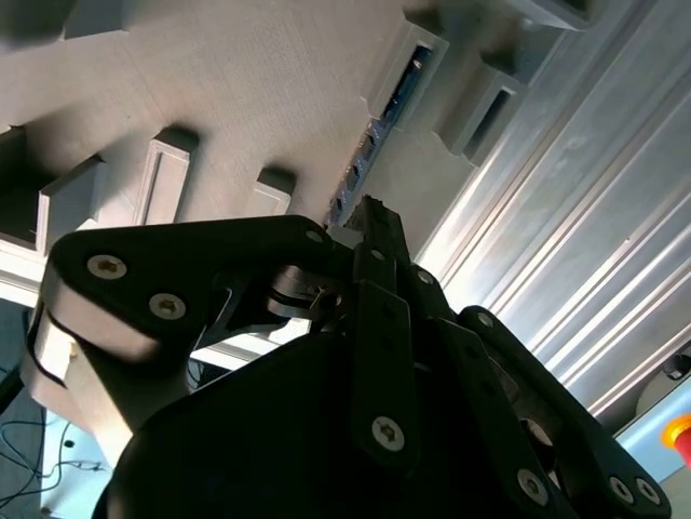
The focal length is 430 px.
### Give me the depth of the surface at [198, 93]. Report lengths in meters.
0.182 meters from the camera.

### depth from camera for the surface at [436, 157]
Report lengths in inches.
Depth: 7.8 inches.

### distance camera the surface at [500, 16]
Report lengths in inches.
Looks like 6.5 inches.

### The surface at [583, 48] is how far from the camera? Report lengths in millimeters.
About 176 millimeters.

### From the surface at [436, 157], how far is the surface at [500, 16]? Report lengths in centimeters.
Close to 6.1 centimeters.

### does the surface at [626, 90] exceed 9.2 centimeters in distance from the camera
Yes.

